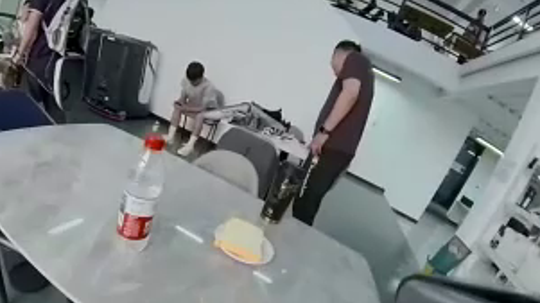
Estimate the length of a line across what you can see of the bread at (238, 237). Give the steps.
Actual size ≈ 11.5 cm
Edge pixels: (220, 228), (261, 249)
Size in pixels = √((261 - 220)² + (249 - 228)²) = 46 px
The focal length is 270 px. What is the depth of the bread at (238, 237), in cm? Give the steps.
Depth = focal length × actual size / size in pixels = 270 × 11.5 / 46 = 67.5 cm
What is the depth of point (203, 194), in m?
0.821
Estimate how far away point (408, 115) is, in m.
4.531
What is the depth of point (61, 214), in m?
0.490
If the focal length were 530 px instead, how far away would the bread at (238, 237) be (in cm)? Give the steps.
Depth = focal length × actual size / size in pixels = 530 × 11.5 / 46 = 132.5 cm
